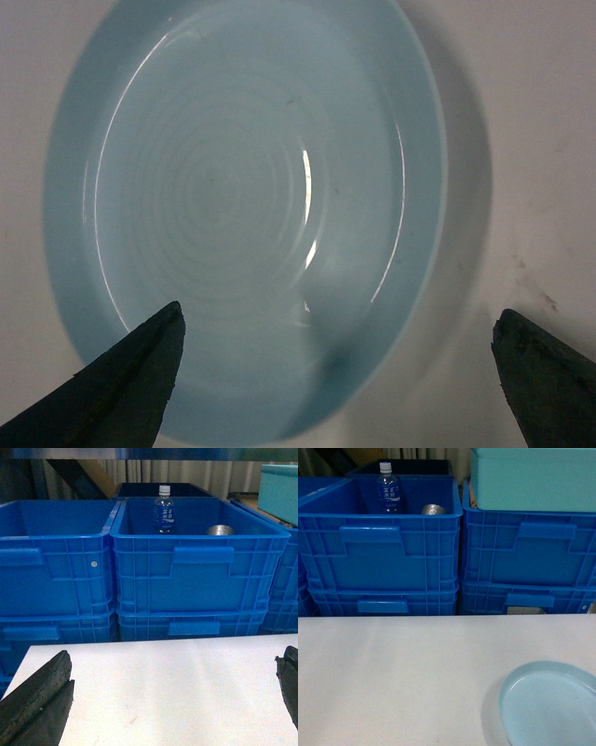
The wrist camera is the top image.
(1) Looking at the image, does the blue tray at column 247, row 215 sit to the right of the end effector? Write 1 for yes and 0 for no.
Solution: 0
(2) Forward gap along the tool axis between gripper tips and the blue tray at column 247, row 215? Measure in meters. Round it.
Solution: Roughly 0.05 m.
